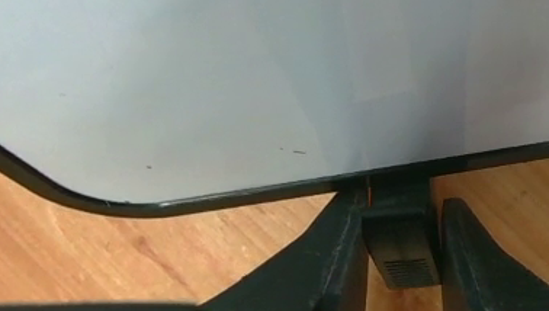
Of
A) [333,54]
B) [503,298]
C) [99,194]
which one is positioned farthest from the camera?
[99,194]

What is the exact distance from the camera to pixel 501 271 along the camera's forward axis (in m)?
0.09

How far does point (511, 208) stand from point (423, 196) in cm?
3.1

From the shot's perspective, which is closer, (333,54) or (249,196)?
(333,54)

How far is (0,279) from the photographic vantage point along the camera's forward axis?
0.18 meters

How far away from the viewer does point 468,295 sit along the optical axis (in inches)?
3.28

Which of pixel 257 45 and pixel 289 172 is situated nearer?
pixel 257 45

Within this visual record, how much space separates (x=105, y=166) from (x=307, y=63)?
0.174ft

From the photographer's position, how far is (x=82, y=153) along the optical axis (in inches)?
5.11

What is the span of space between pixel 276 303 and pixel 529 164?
0.09 m

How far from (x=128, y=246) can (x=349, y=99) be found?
8.6 centimetres

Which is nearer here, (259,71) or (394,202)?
(259,71)

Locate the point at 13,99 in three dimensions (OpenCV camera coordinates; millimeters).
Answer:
(-42, -9, 113)

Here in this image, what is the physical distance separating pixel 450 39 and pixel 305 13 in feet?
0.08

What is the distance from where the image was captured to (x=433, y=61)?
4.03 inches

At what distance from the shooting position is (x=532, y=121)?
11.7cm

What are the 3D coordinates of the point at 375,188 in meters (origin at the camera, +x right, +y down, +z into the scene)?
(0.022, 0.007, 0.137)

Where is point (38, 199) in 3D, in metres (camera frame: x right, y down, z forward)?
(-0.059, 0.011, 0.179)

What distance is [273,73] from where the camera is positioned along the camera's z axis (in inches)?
4.17

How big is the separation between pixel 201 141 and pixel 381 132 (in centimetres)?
3.5

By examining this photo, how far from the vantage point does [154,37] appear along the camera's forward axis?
0.10 metres

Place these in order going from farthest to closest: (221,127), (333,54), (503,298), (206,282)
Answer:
(206,282) > (221,127) > (333,54) > (503,298)

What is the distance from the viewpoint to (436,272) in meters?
0.14
